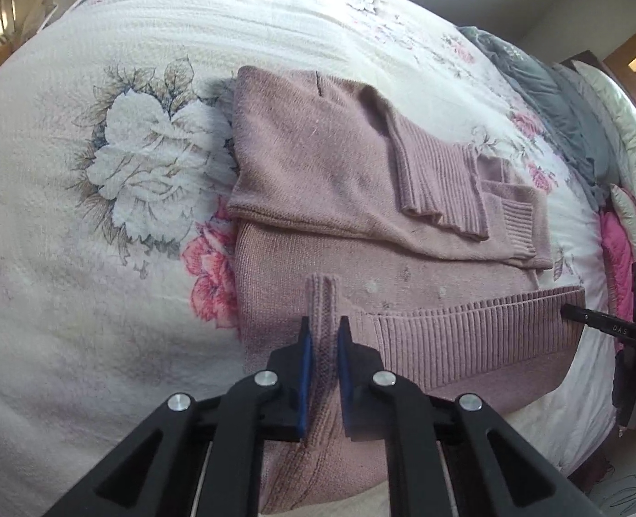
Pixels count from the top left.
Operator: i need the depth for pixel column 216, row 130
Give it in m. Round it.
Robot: 0.21 metres
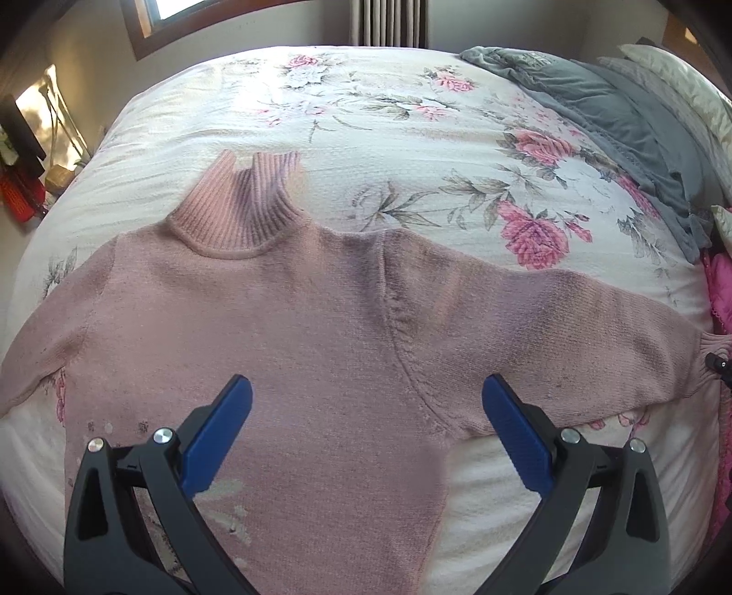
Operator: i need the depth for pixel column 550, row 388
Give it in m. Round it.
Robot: 0.19 metres
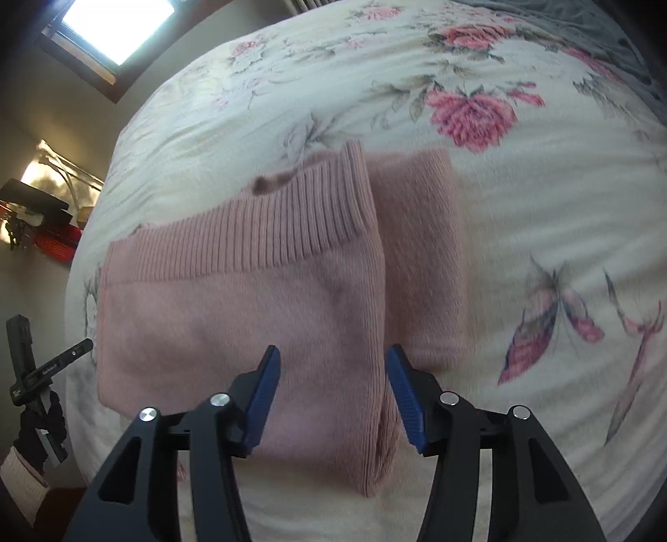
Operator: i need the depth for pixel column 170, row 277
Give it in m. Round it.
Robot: 0.24 metres
